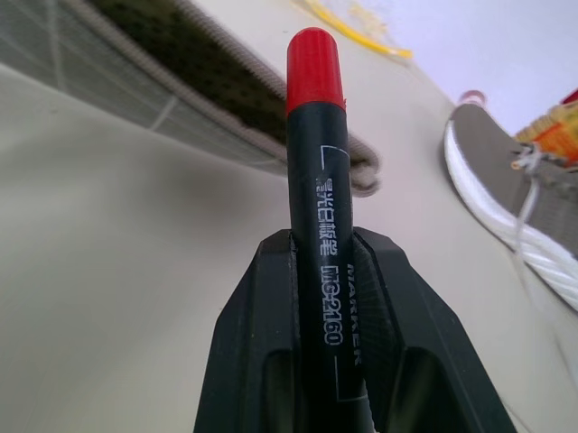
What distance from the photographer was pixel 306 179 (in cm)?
8.9

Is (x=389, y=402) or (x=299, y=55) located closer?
(x=389, y=402)

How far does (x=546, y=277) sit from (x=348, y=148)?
38.2cm

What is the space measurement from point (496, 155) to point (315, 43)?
1.086ft

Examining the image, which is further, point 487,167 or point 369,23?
point 369,23

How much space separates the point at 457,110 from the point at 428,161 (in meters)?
0.064

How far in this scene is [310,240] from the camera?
3.33 inches

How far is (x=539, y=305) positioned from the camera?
34.4 cm

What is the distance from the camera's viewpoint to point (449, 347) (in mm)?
59

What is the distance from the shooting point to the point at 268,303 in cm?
6.3

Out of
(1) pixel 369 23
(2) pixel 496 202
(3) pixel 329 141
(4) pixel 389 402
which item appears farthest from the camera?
(1) pixel 369 23

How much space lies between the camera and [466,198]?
1.191 feet

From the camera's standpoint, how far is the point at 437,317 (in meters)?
0.062

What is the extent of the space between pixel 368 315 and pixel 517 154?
0.374 meters

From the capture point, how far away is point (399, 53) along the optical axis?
0.550 m

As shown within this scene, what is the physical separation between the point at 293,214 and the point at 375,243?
0.86 inches

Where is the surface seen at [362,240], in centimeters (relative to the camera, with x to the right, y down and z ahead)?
(1.8, 0.6, 8.4)

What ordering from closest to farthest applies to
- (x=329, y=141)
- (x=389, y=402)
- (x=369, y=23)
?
(x=389, y=402) → (x=329, y=141) → (x=369, y=23)

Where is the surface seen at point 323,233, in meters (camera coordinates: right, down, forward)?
(0.009, 0.004, 0.084)

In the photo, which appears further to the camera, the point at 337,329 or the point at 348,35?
the point at 348,35

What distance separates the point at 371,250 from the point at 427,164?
1.119 ft

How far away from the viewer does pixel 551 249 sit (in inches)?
13.91

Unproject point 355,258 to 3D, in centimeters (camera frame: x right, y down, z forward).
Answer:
(1.7, 1.0, 8.4)
